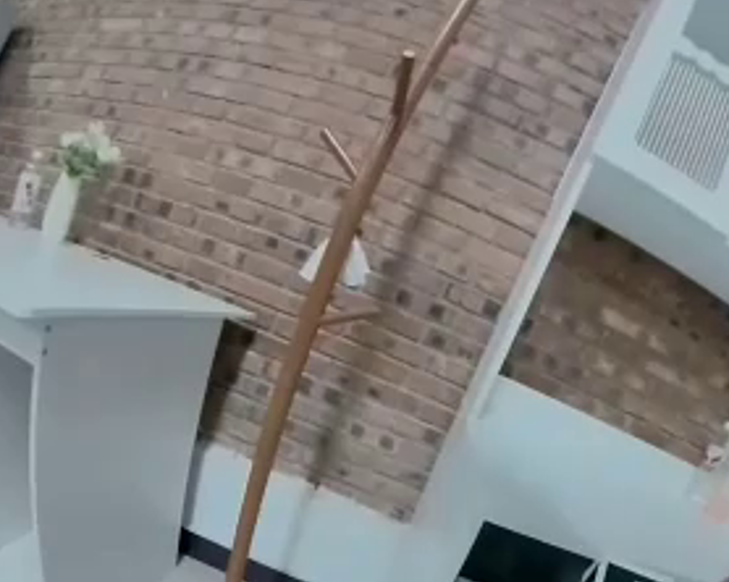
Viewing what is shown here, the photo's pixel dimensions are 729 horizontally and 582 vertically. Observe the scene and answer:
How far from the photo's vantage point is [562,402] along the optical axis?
874 millimetres

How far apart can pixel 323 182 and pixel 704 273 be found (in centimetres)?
92.3

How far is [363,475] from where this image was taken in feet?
3.151

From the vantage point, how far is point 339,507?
95.3cm

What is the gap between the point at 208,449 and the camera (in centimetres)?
103.3

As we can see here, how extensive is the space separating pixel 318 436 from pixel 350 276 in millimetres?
543

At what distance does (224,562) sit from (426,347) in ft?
2.764

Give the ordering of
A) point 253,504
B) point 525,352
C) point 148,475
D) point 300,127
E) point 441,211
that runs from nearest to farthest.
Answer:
point 253,504 < point 148,475 < point 525,352 < point 441,211 < point 300,127

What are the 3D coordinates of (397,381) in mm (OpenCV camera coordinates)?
(76, 217, 965)

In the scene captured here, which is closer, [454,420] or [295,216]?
[454,420]

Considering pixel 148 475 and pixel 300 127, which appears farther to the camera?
pixel 300 127

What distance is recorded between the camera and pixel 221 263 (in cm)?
109.1

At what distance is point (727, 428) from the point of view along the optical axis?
2.068 feet

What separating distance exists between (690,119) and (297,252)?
88.7cm

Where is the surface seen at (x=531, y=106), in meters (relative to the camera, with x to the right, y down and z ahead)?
(0.381, -0.486, 0.967)

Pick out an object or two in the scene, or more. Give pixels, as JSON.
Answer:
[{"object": "white desk", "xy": [35, 297]}]

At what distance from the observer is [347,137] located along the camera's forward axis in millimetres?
1050

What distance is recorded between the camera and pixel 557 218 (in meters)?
0.652
